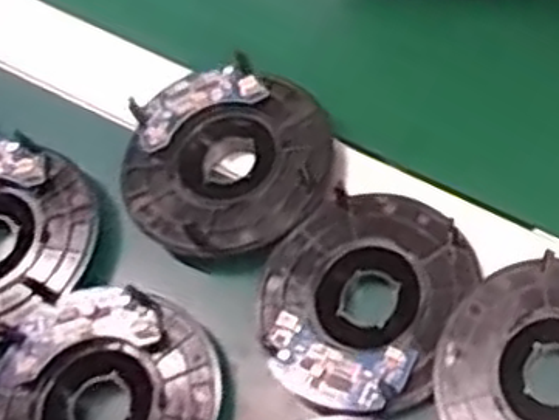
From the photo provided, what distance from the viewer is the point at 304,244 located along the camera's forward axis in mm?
447

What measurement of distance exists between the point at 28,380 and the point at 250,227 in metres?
0.114

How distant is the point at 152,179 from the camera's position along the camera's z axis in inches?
19.02

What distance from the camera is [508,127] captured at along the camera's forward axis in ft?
1.691

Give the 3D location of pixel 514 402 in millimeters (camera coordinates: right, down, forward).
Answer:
(102, 84, 395)

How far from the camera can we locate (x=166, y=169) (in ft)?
1.581

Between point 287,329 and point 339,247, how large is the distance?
46 millimetres

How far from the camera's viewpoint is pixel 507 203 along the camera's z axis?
1.720 ft

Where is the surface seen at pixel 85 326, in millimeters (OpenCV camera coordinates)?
(-82, 51, 451)

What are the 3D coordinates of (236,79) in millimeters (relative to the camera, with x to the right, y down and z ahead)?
(-20, -67, 484)

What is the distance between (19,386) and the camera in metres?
0.451

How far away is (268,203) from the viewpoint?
0.462 m

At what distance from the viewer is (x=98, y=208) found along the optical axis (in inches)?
19.20

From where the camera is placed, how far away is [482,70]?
509 mm
